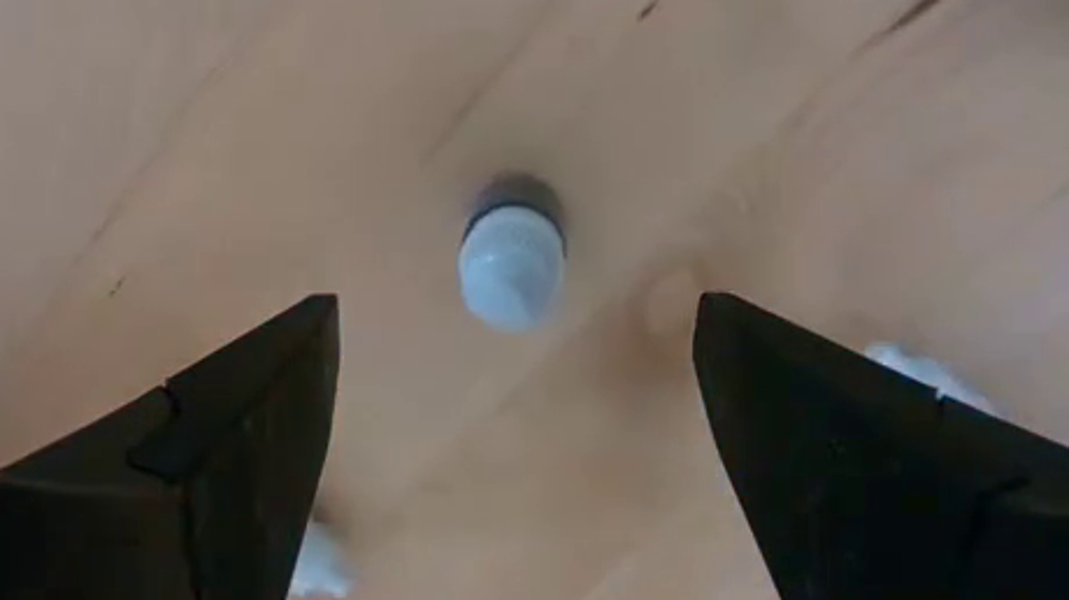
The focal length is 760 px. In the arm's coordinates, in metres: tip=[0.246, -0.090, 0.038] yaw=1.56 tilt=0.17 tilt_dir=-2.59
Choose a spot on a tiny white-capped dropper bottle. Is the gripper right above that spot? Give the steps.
Tiny white-capped dropper bottle: at (512, 256)
Going straight down, the gripper lands at: (495, 298)
Gap right in the picture ≈ 0.003 m
Gap up in the picture ≈ 0.006 m
Picture right, in the arm's axes = (cos(yaw), sin(yaw)) = (cos(1.56), sin(1.56)) = (0.011, 1.000)
Picture up, in the arm's axes = (-sin(yaw), cos(yaw)) = (-1.000, 0.011)
Move = gap right × picture right + gap up × picture up = 0.003 × (0.011, 1.000) + 0.006 × (-1.000, 0.011) = (-0.006, 0.003) m
Goal = tip + move = (0.246, -0.090) + (-0.006, 0.003) = (0.240, -0.087) m
Length of the move = √((-0.006)² + 0.003²) = 0.007 m
Lined up (within 0.02 m)? 0.007 < 0.02, so yes
